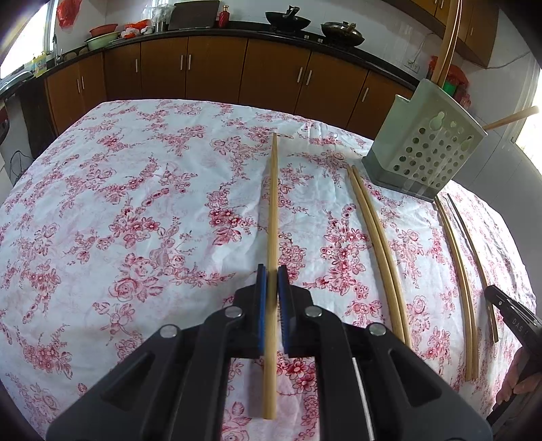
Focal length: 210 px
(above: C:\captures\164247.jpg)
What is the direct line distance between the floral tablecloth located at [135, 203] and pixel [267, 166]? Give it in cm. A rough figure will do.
Around 13 cm, point to point.

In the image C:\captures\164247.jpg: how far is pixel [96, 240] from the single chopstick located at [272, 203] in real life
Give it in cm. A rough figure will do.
About 14 cm, straight-line.

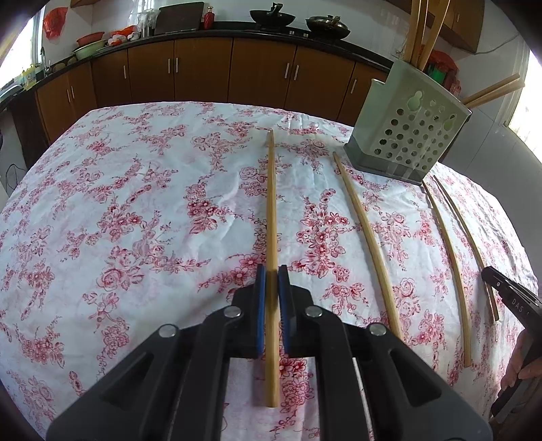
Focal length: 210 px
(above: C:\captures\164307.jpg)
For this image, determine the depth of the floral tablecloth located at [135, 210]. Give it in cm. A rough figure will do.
Its depth is about 14 cm.

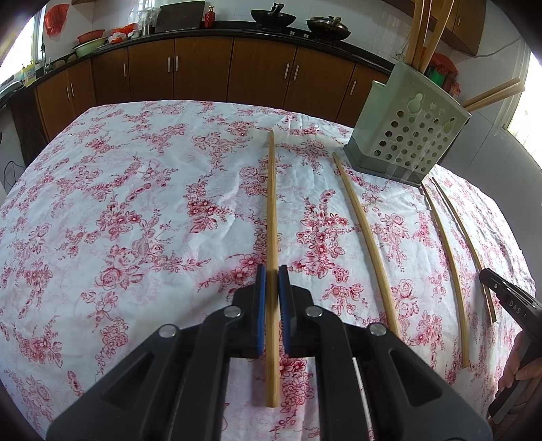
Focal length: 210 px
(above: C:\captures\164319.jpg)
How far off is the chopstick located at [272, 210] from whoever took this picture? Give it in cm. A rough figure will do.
Maybe 16 cm.

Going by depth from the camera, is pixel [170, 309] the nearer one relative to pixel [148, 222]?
Yes

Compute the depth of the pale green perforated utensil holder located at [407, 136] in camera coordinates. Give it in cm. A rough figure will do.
About 19 cm.

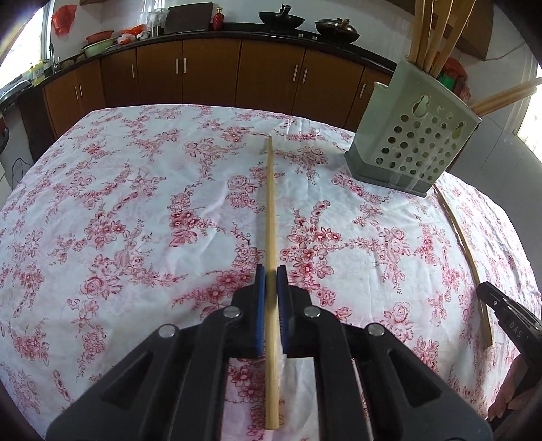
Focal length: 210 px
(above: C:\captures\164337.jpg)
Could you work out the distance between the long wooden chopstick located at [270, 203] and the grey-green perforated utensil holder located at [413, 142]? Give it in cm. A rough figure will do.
Estimated: 17 cm.

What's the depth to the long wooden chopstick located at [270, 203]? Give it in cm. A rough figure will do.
Looks like 17 cm.

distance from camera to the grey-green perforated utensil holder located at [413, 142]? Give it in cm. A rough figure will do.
It's roughly 17 cm from the lens.

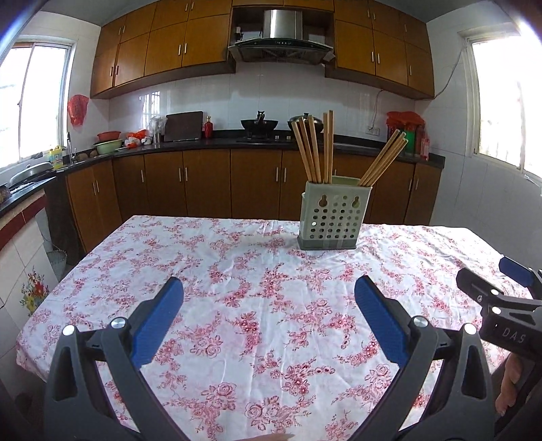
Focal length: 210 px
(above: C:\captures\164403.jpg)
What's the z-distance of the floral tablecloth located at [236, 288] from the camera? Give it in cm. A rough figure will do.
31 cm or so.

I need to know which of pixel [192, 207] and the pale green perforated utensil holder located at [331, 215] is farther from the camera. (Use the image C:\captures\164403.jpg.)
It's pixel [192, 207].

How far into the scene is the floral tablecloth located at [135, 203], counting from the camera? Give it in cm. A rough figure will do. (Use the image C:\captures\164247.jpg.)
Estimated at 14 cm.

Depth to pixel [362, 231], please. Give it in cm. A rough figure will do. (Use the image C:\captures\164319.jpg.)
Approximately 17 cm.

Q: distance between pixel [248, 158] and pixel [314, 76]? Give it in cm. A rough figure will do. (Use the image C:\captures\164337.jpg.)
Around 119 cm, point to point.

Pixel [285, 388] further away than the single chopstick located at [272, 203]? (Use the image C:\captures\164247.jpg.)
No

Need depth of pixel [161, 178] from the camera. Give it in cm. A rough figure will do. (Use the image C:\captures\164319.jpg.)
It's about 17 cm away.

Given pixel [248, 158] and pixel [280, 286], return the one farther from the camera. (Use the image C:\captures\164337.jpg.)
Pixel [248, 158] sits farther back.

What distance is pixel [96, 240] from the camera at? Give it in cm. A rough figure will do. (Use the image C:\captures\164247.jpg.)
Approximately 11 cm.

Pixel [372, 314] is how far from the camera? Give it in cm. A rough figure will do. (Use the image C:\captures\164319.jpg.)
12 cm or so.

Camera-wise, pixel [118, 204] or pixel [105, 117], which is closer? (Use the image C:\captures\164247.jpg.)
The nearer one is pixel [118, 204].

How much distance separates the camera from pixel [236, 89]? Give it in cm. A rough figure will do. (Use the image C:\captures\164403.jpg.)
172 cm from the camera.

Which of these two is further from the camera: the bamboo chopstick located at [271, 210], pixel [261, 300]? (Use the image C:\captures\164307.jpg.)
The bamboo chopstick located at [271, 210] is deeper.

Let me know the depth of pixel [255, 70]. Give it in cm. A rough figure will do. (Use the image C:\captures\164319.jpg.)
102 cm or so.

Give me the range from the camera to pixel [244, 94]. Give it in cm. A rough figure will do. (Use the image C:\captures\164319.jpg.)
115 cm from the camera.

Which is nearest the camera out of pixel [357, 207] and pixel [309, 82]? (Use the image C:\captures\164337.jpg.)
Pixel [357, 207] sits closer.

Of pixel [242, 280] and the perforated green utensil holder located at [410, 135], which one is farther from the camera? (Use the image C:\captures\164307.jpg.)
The perforated green utensil holder located at [410, 135] is the more distant one.

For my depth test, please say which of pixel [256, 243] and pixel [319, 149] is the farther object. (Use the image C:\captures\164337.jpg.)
That would be pixel [319, 149].

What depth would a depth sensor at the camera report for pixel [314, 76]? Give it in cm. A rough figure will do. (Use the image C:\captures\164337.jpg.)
102 cm from the camera.

